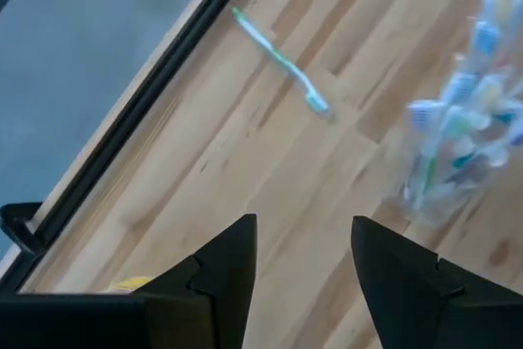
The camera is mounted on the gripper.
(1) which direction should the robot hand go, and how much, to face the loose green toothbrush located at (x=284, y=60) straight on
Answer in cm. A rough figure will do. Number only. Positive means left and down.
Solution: (0, -6)
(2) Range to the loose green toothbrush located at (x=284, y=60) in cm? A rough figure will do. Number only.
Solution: 41
